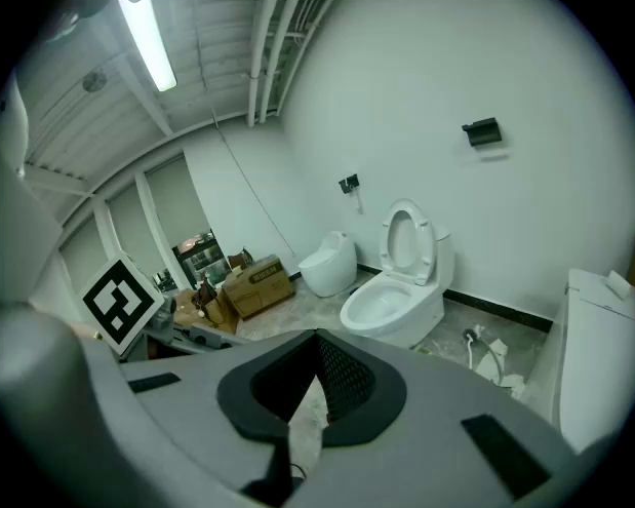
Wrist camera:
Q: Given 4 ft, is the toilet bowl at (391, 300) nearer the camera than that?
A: Yes
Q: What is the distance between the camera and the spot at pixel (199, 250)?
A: Approximately 7.0 ft
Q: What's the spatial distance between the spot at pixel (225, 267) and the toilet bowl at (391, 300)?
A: Approximately 8.0 ft
